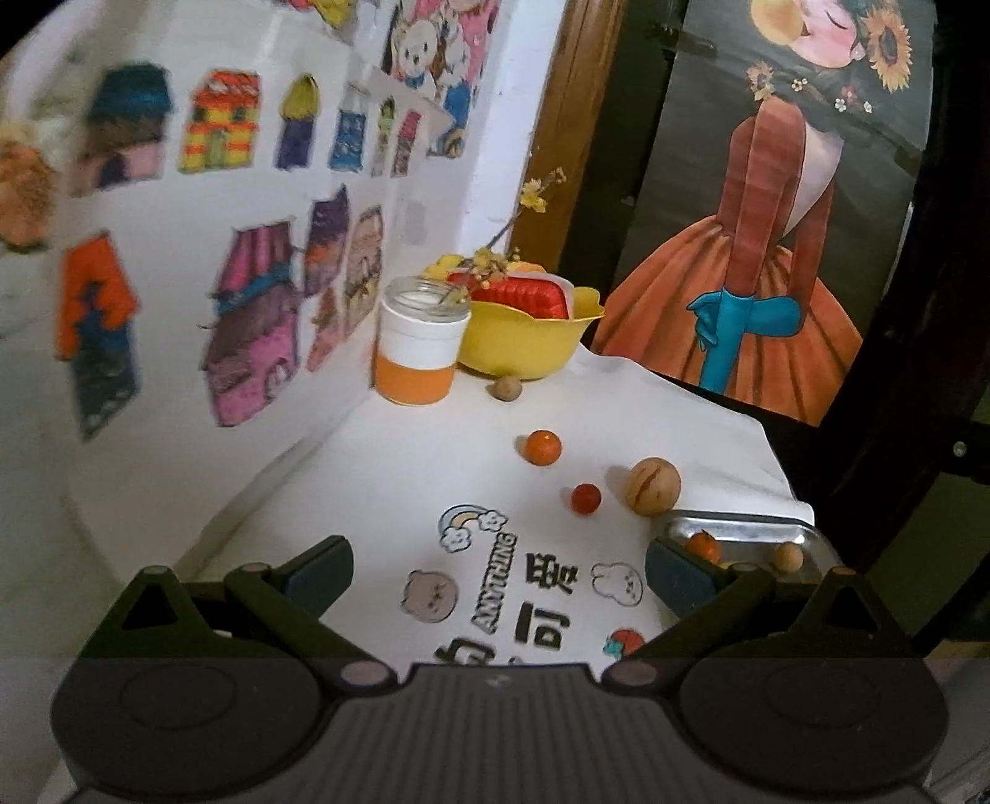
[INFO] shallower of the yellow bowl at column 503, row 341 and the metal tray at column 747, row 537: metal tray
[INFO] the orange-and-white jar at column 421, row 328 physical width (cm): 7.5
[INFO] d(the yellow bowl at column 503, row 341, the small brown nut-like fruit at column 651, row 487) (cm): 21.0
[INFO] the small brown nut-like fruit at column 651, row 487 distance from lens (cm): 36.0
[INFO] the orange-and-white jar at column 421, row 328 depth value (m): 0.385
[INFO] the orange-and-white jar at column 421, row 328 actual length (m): 0.122
